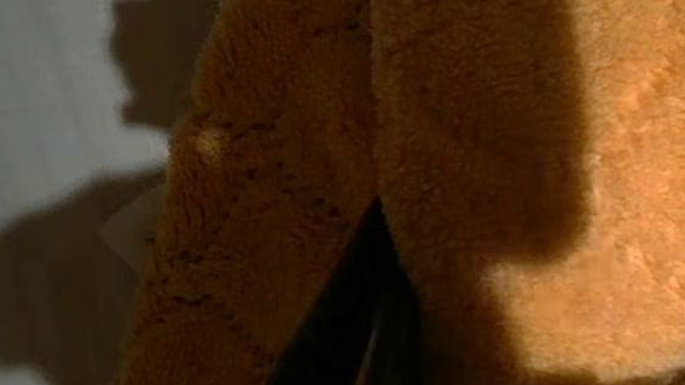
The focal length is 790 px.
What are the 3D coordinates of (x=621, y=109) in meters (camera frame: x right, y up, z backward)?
(0.037, 0.011, -0.100)

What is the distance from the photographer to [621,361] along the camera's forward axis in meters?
0.099

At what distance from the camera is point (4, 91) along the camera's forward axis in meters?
0.181

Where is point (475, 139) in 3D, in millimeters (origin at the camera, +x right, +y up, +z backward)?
(19, 7, -107)

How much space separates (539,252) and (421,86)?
1.16 inches

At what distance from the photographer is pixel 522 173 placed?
10.4cm

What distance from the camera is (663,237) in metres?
0.098

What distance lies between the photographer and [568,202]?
10.0 cm

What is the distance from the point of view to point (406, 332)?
10.7cm

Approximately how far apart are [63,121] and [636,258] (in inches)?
5.04

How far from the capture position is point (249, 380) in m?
0.157

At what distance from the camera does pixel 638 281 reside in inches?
3.88

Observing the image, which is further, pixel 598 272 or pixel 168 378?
pixel 168 378

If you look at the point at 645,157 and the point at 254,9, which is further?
the point at 254,9

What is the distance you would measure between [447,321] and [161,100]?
0.308 ft

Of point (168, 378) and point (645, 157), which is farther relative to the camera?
point (168, 378)

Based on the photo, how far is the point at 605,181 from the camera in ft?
0.326

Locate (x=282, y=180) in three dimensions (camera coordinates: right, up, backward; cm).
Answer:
(-1.0, 0.2, -15.3)

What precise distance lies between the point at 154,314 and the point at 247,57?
0.177ft

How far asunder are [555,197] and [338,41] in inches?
2.45

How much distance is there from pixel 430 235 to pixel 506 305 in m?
0.015
